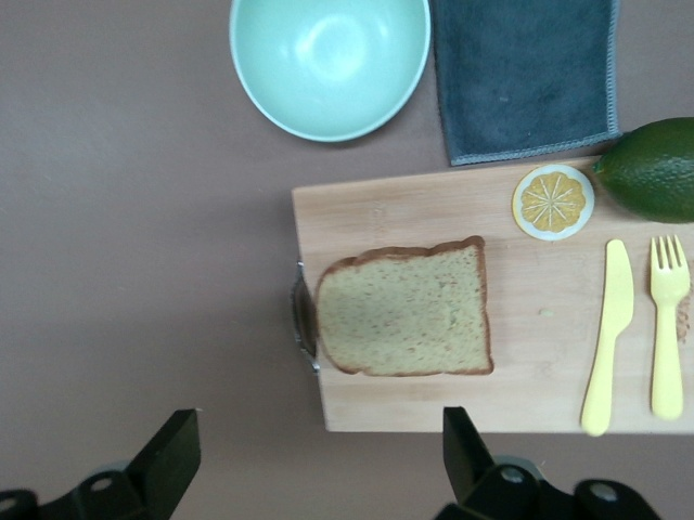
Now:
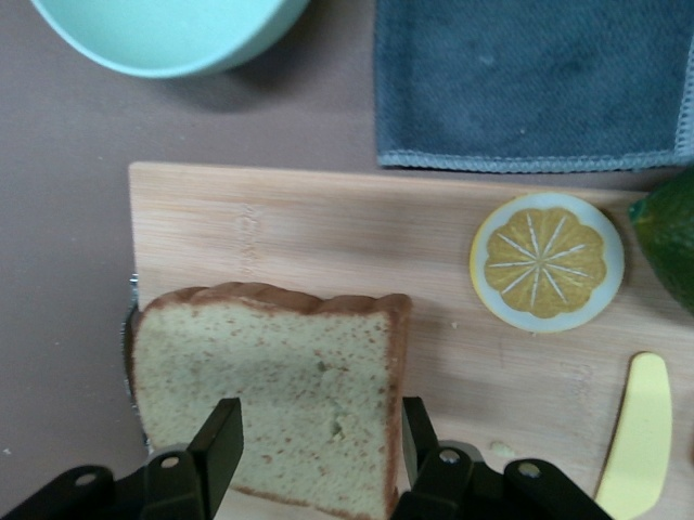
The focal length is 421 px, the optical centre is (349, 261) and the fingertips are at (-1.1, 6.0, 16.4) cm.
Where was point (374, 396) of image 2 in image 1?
[473, 294]
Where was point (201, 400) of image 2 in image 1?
[365, 324]
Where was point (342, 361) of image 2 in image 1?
[452, 278]
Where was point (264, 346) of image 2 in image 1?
[403, 280]
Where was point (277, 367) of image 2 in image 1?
[413, 291]
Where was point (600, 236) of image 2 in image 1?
[579, 183]
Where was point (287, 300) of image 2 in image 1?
[413, 251]
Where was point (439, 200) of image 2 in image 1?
[490, 179]
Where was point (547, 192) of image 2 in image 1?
[548, 164]
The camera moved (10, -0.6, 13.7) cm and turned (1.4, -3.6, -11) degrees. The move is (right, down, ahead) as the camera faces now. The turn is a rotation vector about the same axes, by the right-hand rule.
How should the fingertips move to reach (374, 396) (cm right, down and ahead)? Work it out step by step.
Match in image 1: (473, 294)
Lens distortion: small
Without the rotation = (473, 294) rotated by (-1.4, 3.6, 11) degrees = (493, 331)
Parallax in x = 493 − 374 = 119 px
Pixels from centre = 493 − 349 = 144 px
Depth = (focal length × move right − pixels from centre × move ahead) / parallax = (421 × 10 − 144 × 13.7) / 119 = (4210 − 1972.8) / 119 = 2237.2 / 119 = 18.8 cm
Right of the camera = (x − centre x) × depth / focal length = (374 − 349) × 18.8 / 421 = 1.1 cm
Down from the camera = (y − centre y) × depth / focal length = (396 − 261) × 18.8 / 421 = 6.0 cm
From the fingertips = (right, down, depth) − fingertips = (1.1, 6.0, 18.8) − (-1.1, 6.0, 16.4) = (2.2, 0.0, 2.4) cm
Between the fingers? no
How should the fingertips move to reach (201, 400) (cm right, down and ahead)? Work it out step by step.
Match in image 1: (365, 324)
Lens distortion: small
Without the rotation = (365, 324) rotated by (-1.4, 3.6, 11) degrees = (378, 339)
Parallax in x = 378 − 201 = 177 px
Pixels from centre = 378 − 349 = 29 px
Depth = (focal length × move right − pixels from centre × move ahead) / parallax = (421 × 10 − 29 × 13.7) / 177 = (4210 − 397.3) / 177 = 3812.7 / 177 = 21.5 cm
Right of the camera = (x − centre x) × depth / focal length = (201 − 349) × 21.5 / 421 = -7.6 cm
Down from the camera = (y − centre y) × depth / focal length = (400 − 261) × 21.5 / 421 = 7.1 cm
From the fingertips = (right, down, depth) − fingertips = (-7.6, 7.1, 21.5) − (-1.1, 6.0, 16.4) = (-6.5, 1.1, 5.1) cm
Between the fingers? no
